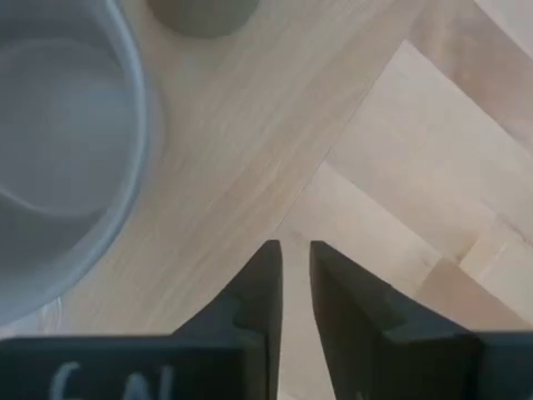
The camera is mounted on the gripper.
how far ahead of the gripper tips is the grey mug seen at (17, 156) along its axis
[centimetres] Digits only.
6.6

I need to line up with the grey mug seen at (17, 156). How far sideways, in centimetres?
left 12.6

